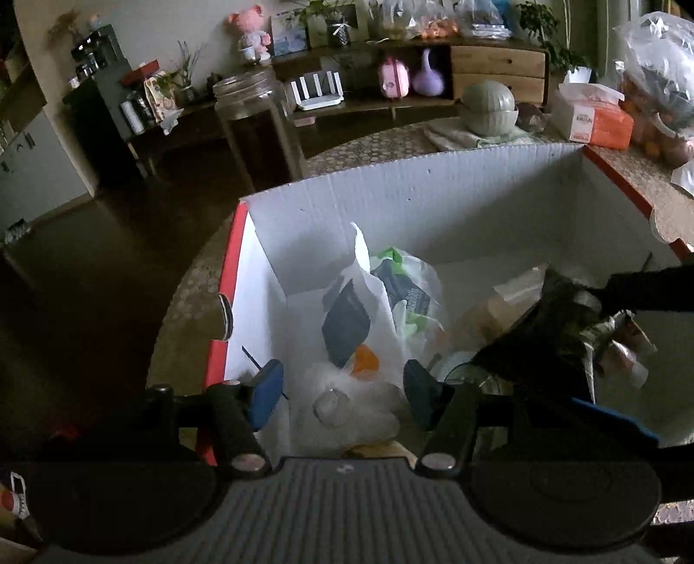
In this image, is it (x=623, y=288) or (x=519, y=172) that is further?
(x=519, y=172)

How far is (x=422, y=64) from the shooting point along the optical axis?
127.7 cm

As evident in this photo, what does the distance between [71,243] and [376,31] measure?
7.798ft

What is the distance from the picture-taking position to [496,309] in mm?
176

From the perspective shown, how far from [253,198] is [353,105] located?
1.589 metres

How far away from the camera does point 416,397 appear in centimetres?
11.6

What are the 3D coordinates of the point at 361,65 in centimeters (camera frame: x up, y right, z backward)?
(124.4, 9.6, -150.2)

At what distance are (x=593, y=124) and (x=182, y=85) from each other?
219.1cm

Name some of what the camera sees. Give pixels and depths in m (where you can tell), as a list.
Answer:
- cloth [453,135]: 0.411 m
- tall glass jar [256,126]
- metal clip [342,411]

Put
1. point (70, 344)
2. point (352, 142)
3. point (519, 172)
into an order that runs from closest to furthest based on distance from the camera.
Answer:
point (519, 172) < point (352, 142) < point (70, 344)

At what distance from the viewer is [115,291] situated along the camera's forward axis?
124.4cm

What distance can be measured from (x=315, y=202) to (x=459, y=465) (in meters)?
0.196

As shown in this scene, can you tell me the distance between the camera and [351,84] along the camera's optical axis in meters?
1.597

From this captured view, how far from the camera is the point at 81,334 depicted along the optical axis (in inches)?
44.32

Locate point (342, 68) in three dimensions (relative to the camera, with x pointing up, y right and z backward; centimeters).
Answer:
(121.3, -1.0, -149.6)

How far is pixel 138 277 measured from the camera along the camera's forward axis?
4.146 ft

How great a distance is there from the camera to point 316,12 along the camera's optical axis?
126.0 centimetres
